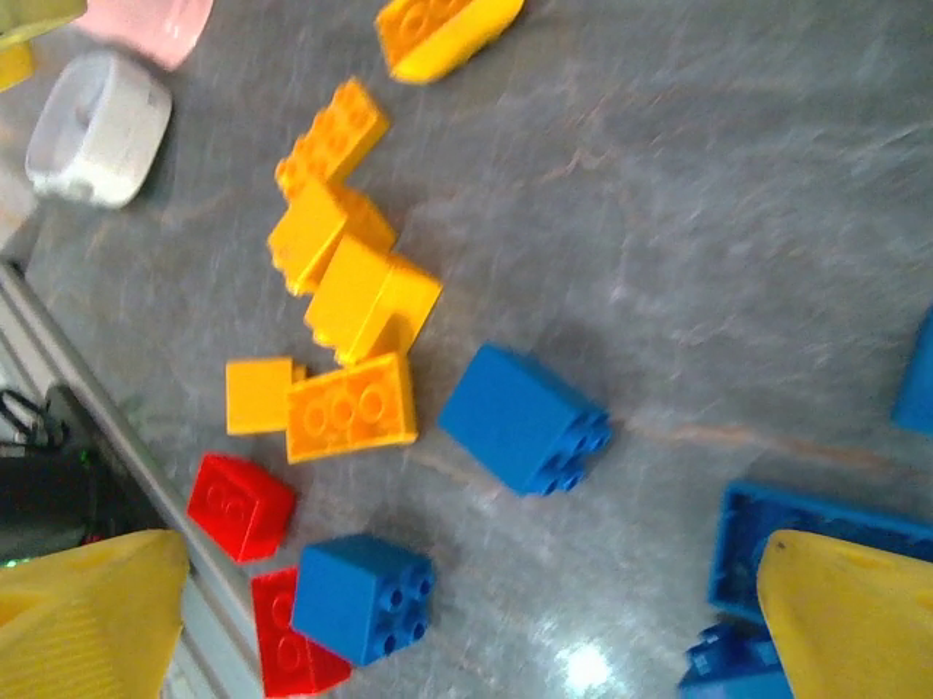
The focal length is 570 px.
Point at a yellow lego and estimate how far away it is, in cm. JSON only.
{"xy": [354, 408], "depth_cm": 22.3}
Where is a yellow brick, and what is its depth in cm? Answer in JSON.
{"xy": [257, 382], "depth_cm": 25.6}
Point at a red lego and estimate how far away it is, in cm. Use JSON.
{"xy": [238, 503], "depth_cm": 25.6}
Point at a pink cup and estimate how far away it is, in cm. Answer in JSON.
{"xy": [164, 29], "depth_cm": 35.7}
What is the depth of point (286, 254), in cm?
24.2
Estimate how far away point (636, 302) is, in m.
0.188
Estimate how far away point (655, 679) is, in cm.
17.0
